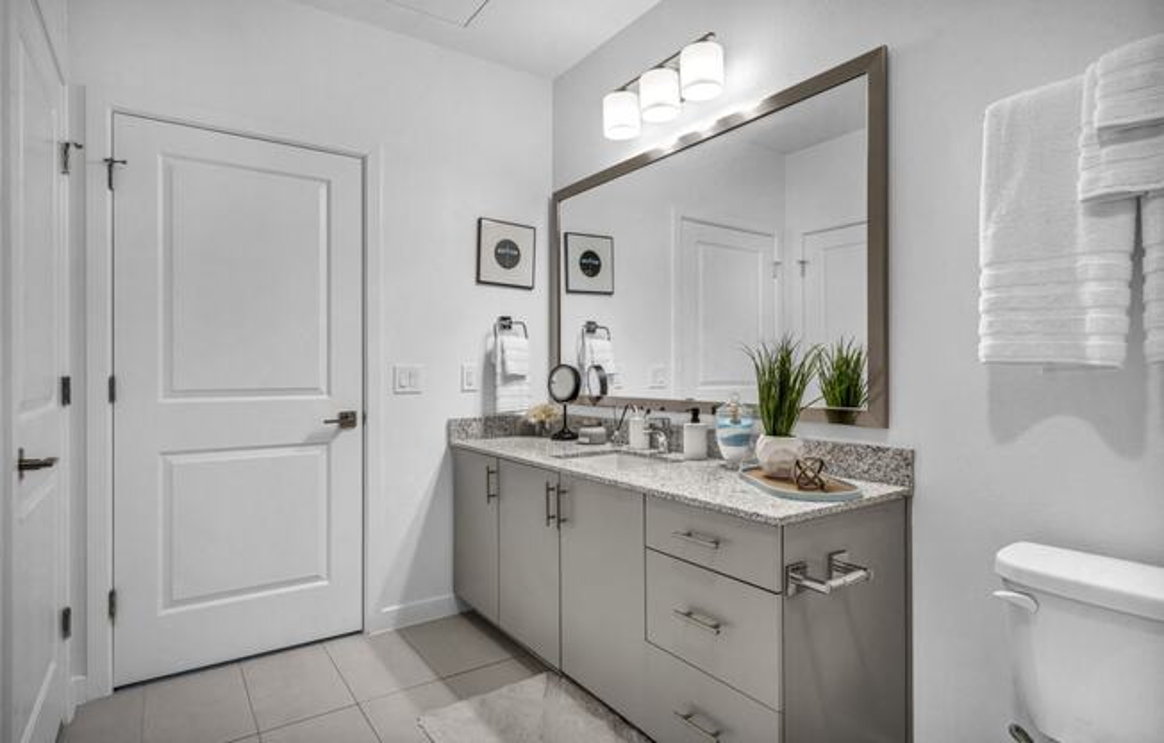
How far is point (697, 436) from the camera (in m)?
2.119
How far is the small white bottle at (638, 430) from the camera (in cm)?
238.7
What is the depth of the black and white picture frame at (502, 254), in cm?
283.0
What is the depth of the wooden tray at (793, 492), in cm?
150.5
